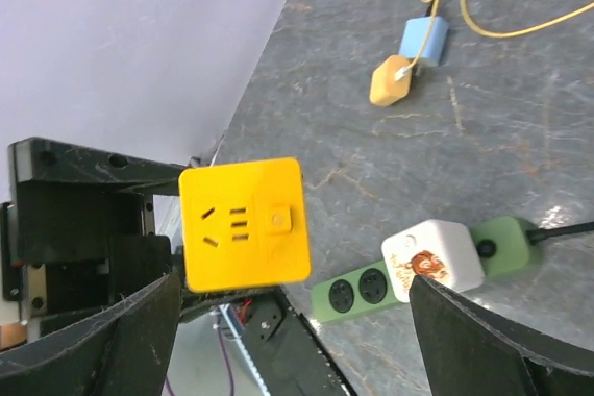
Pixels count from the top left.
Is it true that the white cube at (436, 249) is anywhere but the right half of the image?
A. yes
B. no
B
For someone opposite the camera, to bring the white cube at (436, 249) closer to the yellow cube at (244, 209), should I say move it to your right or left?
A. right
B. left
A
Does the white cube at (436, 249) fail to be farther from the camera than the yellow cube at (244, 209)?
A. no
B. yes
A
